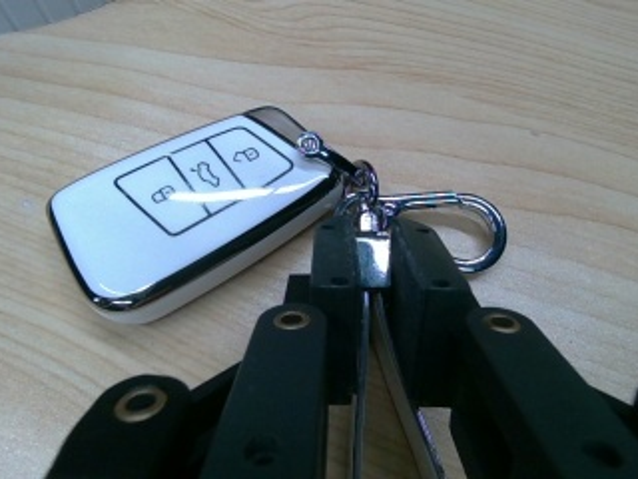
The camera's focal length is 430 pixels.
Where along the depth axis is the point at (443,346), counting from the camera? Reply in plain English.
0.077m or so.
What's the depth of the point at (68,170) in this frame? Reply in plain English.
Looks like 0.126m.
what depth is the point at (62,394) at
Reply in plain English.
Roughly 0.099m from the viewpoint.
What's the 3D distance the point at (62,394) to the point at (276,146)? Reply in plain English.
Approximately 0.074m.
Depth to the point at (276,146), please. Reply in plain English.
Looks like 0.097m.
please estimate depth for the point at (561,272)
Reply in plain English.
It's about 0.117m away.
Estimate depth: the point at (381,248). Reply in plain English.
Somewhere near 0.096m.
